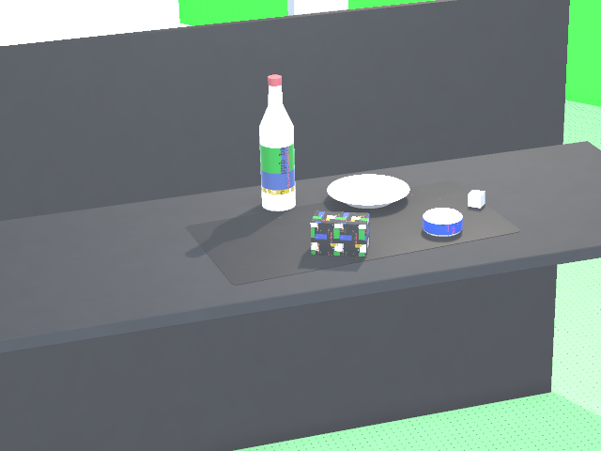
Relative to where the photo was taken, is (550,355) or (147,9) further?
(147,9)

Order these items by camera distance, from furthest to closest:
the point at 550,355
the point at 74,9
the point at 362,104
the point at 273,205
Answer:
1. the point at 74,9
2. the point at 550,355
3. the point at 362,104
4. the point at 273,205

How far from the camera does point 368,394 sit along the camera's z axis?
12.946ft

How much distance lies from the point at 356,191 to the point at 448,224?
1.062 ft

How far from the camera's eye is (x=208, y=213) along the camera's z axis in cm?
330.4

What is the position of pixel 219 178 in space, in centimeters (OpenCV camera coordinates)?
(-19.7, -11.5, 358.2)

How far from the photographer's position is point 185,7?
7673 millimetres

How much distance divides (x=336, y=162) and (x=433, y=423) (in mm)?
809

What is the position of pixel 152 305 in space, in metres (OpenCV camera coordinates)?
(-0.288, 0.156, 2.886)

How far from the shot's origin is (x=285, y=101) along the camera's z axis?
3557 millimetres

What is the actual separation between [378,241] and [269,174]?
1.004 feet

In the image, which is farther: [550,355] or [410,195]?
[550,355]

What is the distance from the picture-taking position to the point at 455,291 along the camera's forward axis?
3.906 metres

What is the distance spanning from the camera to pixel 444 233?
3.145 meters

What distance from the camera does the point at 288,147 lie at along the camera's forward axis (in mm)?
3257

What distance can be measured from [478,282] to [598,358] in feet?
1.958

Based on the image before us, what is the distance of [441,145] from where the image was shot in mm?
3729

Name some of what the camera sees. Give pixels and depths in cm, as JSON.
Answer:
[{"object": "bottle", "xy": [277, 152], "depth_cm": 325.0}, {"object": "cube", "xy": [476, 198], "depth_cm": 328.7}]
